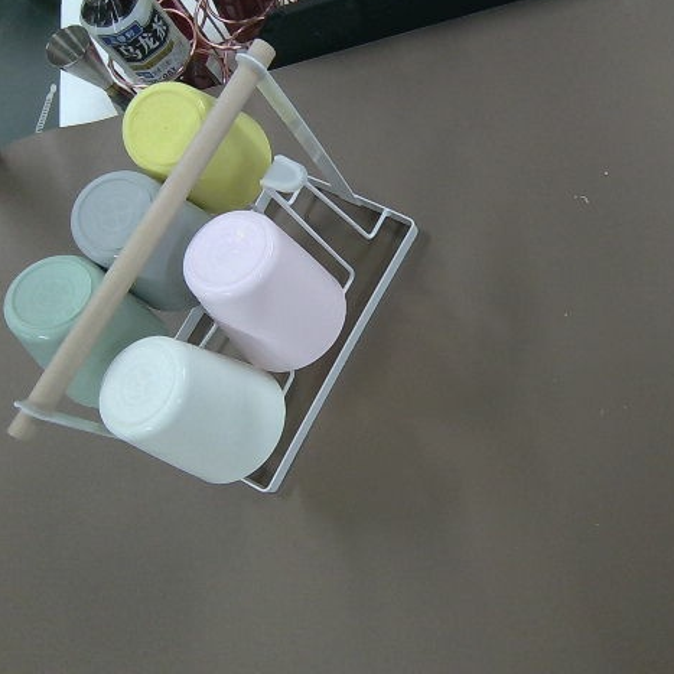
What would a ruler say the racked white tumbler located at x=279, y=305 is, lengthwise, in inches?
Around 3.9 inches

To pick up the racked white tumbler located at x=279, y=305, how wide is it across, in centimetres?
Around 6.3 centimetres

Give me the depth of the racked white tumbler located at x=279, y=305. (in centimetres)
Around 37.2 centimetres

